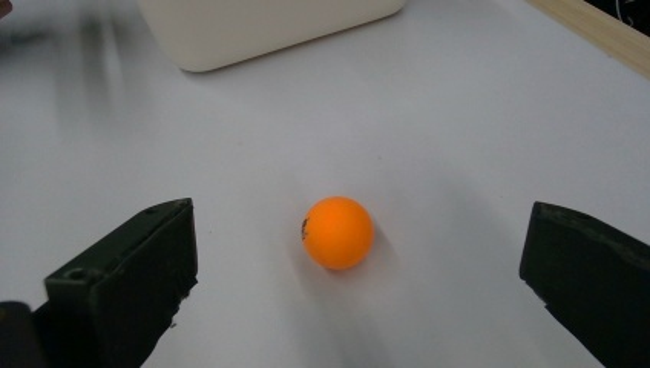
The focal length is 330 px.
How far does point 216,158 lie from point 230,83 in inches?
3.13

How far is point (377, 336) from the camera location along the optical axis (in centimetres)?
17.2

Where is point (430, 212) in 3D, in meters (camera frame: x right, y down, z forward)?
(0.067, 0.017, 0.209)

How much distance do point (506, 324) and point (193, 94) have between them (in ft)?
0.897

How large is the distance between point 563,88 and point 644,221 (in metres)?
0.119

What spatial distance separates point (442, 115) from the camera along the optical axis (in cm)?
25.3

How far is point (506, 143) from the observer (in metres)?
0.236

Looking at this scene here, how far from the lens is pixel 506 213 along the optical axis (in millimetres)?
207

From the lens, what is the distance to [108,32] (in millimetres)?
331

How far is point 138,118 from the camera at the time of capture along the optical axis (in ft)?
0.869

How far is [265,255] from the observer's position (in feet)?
0.653

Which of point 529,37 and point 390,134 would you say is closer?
point 390,134

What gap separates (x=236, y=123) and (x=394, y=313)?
0.578 feet

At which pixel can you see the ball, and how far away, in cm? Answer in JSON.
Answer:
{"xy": [339, 232], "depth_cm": 16.6}

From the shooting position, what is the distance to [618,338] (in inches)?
2.57

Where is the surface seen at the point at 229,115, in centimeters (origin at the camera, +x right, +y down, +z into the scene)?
(-7.5, -5.5, 26.3)

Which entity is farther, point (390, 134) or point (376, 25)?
point (376, 25)

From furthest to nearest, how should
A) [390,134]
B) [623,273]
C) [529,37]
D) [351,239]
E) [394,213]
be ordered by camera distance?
[529,37] → [390,134] → [394,213] → [351,239] → [623,273]
